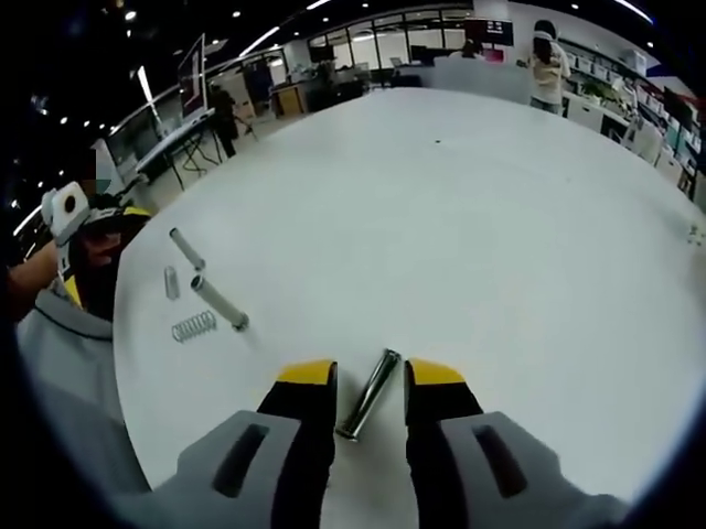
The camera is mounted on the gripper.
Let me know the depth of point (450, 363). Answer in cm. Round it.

I'd say 12 cm.

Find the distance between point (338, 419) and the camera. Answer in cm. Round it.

Close to 11 cm.

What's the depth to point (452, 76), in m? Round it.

About 0.72 m.

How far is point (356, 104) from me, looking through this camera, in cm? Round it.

That's 67 cm.

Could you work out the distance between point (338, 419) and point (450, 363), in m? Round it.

Approximately 0.07 m.

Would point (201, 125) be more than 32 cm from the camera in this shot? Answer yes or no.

yes

